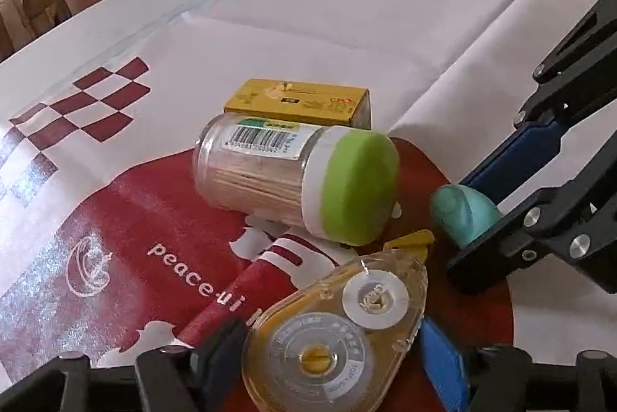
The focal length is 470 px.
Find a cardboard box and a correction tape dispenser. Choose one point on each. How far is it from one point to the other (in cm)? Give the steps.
Cardboard box: pixel (308, 103), depth: about 22.7 cm
Correction tape dispenser: pixel (325, 354), depth: about 14.1 cm
Gap across the image: about 10.0 cm
Depth gap = 22.7 - 14.1 = 8.6 cm
Distance = sqrt(gap across the image^2 + depth gap^2) = sqrt(10.0^2 + 8.6^2) = 13.2 cm
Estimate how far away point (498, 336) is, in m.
0.163
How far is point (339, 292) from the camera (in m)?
0.152
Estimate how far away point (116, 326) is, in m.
0.179
